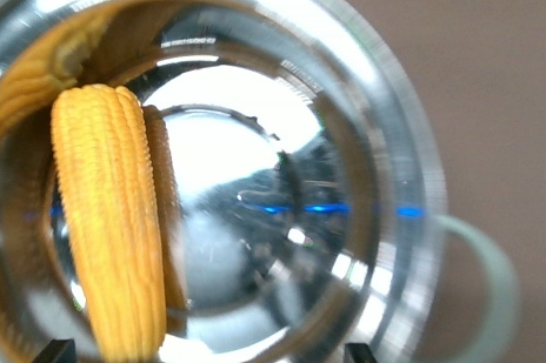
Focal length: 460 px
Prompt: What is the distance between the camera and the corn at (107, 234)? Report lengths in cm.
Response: It's 23.2 centimeters away.

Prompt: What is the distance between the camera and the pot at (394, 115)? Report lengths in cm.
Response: It's 18.1 centimeters away.

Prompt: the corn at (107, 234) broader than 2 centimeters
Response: yes

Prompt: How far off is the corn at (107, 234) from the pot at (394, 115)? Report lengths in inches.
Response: Roughly 5.8 inches in a straight line.

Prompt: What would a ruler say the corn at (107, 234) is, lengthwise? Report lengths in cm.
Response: I make the corn at (107, 234) about 15.2 centimeters.

